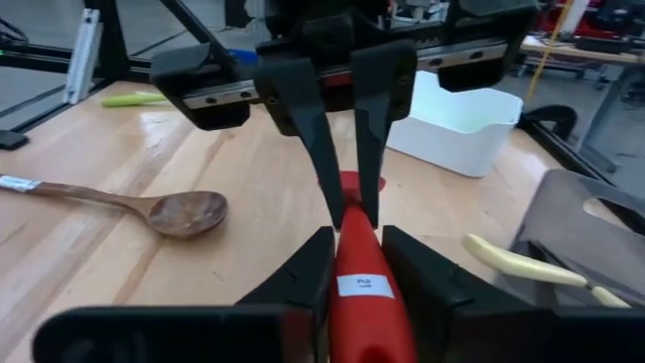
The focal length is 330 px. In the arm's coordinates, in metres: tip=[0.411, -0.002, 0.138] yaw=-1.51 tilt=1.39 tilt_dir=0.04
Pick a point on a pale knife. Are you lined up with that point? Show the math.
Pale knife: pixel (529, 266)
Spot straight below the gripper: (356, 238)
Error right in the image: about 0.129 m
Error up in the image: about 0.067 m, after correcting for the viewing angle (in raw pixels, the point is below the landing spot)
Image right, in the arm's axes = (cos(yaw), sin(yaw)) = (cos(-1.51), sin(-1.51)) = (0.061, -0.998)
Image up, in the arm's axes = (-sin(yaw), cos(yaw)) = (0.998, 0.061)
Move = error right * image right + error up * image up = 0.129 * (0.061, -0.998) + 0.067 * (0.998, 0.061) = (0.075, -0.125) m
Target = tip + move = (0.411, -0.002) + (0.075, -0.125) = (0.486, -0.127) m
Length of the move = sqrt(0.075^2 + (-0.125)^2) = 0.146 m
Lined up (within 0.02 m)? 0.146 >= 0.02, so no
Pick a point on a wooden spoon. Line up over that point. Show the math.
Wooden spoon: pixel (152, 206)
Spot straight below the gripper: (356, 238)
Error right in the image: about -0.157 m
Error up in the image: about 0.158 m
Image right, in the arm's axes = (cos(yaw), sin(yaw)) = (cos(-1.51), sin(-1.51)) = (0.061, -0.998)
Image up, in the arm's axes = (-sin(yaw), cos(yaw)) = (0.998, 0.061)
Move = error right * image right + error up * image up = -0.157 * (0.061, -0.998) + 0.158 * (0.998, 0.061) = (0.148, 0.166) m
Target = tip + move = (0.411, -0.002) + (0.148, 0.166) = (0.559, 0.164) m
Length of the move = sqrt(0.148^2 + 0.166^2) = 0.222 m
Lined up to begin with (within 0.02 m)? 0.222 >= 0.02, so no
